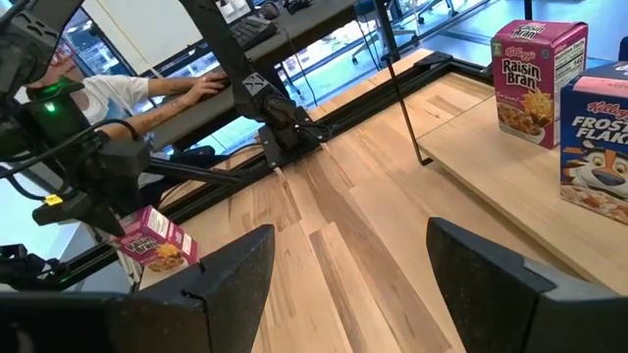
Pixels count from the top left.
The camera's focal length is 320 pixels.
### Measured horizontally, which side edge of the photo is a longer distance from the pink Raisin Bran cereal box at (540, 48): left or right?
left

### Which way should the pink Raisin Bran cereal box at (540, 48) slide to get closer to the centre of the photo, right or left?
left

### For someone facing the lens head-on, which arm, right or left, could reach the blue box at (594, 96) without crossing their body?
left

